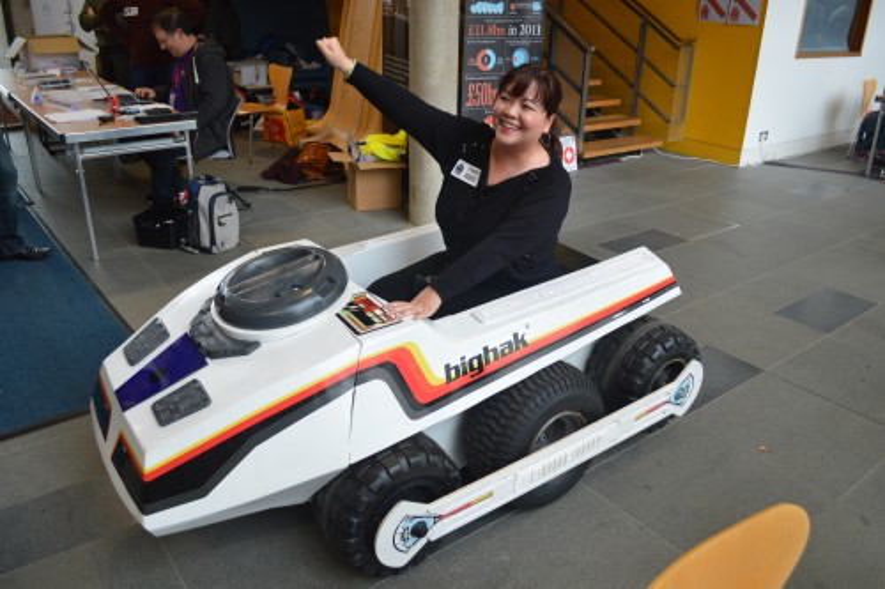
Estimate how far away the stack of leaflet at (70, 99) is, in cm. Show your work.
Endpoints: (43, 100), (91, 100)
Actual span ≈ 29.9 cm
Apparent span = 91 - 43 = 48 px
Focal length ≈ 720 px
Distance from the camera = focal length · actual span / apparent span = 720 · 29.9 / 48 = 448.5 cm
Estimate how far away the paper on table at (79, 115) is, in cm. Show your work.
Endpoints: (46, 118), (106, 113)
Actual span ≈ 33.0 cm
Apparent span = √((106 - 46)² + (118 - 113)²) = 60 px
Distance from the camera = focal length · actual span / apparent span = 720 · 33.0 / 60 = 396.0 cm
